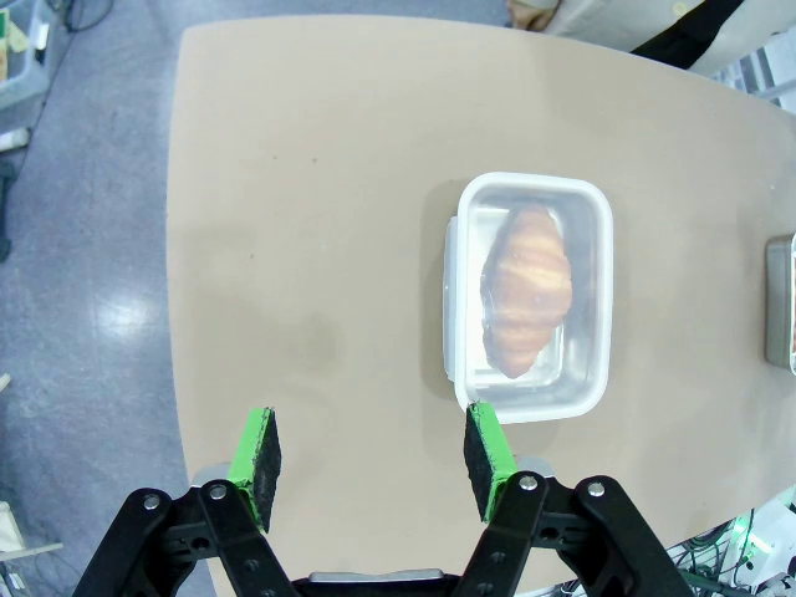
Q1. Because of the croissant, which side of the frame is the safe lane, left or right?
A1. left

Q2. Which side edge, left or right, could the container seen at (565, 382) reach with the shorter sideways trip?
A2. right

